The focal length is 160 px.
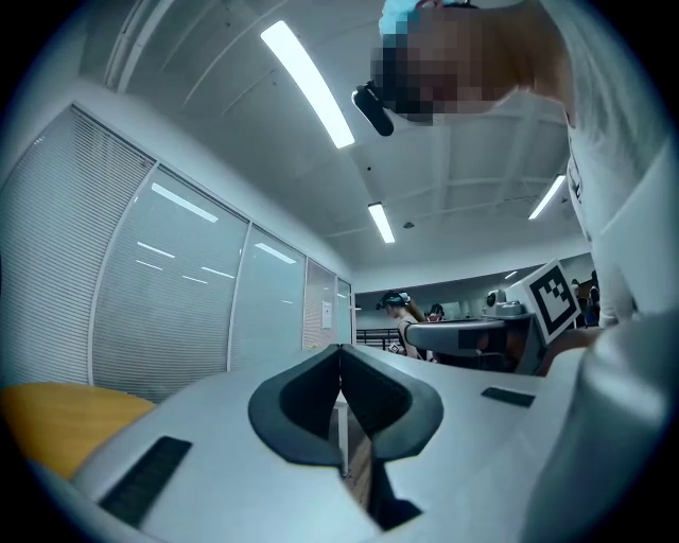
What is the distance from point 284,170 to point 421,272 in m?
3.39

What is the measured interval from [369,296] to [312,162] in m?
3.37

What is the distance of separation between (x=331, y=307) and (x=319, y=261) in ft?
2.83

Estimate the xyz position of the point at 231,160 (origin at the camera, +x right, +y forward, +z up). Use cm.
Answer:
(-116.1, 132.7, 118.3)

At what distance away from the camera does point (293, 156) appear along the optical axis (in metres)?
1.94

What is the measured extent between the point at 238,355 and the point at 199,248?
3.282 feet

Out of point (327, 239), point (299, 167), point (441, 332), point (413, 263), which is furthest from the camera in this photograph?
point (413, 263)

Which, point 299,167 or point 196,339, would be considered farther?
point 299,167

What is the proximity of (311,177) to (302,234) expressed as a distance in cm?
92.6

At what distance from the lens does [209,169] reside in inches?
43.57

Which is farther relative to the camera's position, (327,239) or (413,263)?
(413,263)

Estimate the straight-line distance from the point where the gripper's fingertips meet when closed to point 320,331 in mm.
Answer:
2552

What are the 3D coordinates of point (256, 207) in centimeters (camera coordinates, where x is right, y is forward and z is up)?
(-95.5, 163.8, 72.4)

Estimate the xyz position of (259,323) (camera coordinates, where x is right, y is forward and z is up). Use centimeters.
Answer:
(-83.2, 151.0, -55.0)

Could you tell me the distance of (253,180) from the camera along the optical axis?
63.03 inches

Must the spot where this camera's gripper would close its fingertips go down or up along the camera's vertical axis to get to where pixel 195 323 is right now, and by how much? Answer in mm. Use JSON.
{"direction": "down", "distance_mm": 359}

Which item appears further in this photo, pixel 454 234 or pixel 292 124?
pixel 454 234

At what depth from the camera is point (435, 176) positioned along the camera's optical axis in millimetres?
2296

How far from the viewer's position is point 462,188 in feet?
8.02

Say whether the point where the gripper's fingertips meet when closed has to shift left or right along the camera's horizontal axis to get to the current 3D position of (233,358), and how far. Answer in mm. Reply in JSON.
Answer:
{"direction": "left", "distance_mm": 962}

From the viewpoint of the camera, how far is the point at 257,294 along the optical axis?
154.7 centimetres

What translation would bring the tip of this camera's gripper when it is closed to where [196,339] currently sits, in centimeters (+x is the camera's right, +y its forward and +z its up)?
(-111.6, 82.9, -48.3)

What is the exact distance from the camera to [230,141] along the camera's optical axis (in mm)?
1286

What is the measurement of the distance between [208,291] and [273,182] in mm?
1585

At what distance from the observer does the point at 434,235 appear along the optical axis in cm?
345.9

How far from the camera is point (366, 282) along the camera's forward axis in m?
3.92

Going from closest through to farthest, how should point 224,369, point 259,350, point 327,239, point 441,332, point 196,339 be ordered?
1. point 441,332
2. point 196,339
3. point 224,369
4. point 259,350
5. point 327,239
